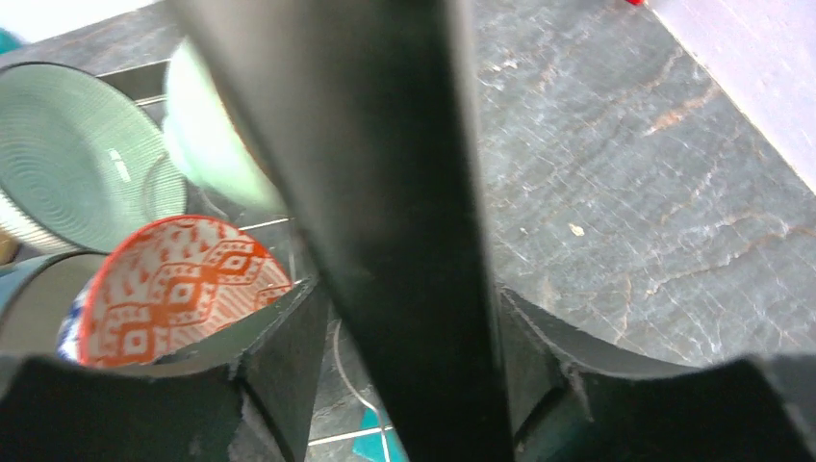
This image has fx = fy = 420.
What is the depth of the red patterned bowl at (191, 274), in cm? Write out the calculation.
Physical span: about 8.6 cm
Opposite edges: (79, 329), (256, 241)
Span in pixels = sqrt((256 - 79)^2 + (329 - 241)^2) = 198 px
Distance from the camera = focal length * physical span / span in pixels = 420 * 8.6 / 198 = 18.2 cm
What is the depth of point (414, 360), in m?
0.118
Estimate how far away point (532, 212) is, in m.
0.282
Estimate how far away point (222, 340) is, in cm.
8.5
